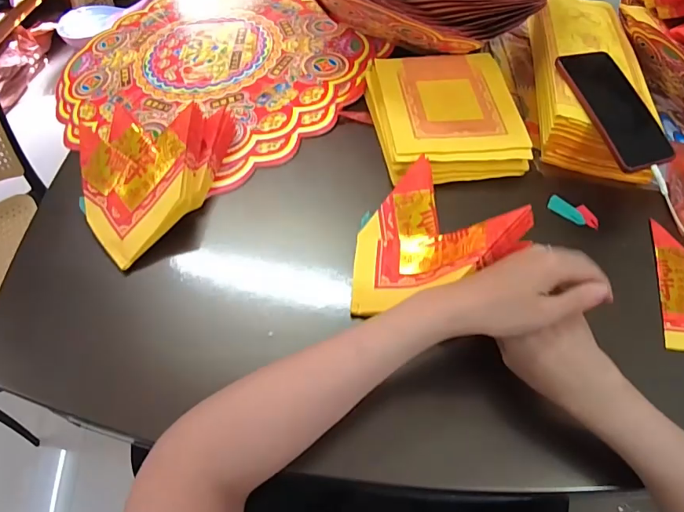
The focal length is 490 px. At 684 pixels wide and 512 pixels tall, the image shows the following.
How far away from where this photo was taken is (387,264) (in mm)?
455

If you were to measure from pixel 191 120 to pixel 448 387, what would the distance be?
368 mm

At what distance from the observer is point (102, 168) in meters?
0.477

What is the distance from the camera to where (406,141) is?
1.683 feet

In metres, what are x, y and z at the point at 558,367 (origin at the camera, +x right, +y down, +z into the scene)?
(0.161, 0.086, 0.332)

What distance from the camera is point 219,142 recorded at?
51.3 centimetres

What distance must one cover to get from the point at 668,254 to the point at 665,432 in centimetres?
25.9

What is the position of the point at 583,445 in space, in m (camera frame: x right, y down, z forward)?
(0.223, 0.184, 0.394)

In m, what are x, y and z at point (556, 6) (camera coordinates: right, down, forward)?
(0.310, -0.378, 0.604)

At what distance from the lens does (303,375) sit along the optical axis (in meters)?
0.316

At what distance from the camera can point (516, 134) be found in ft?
1.706

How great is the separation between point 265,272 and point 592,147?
2.099m

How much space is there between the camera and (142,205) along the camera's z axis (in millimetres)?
464

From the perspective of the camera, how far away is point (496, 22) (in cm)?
52.8

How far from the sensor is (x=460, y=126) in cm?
52.3
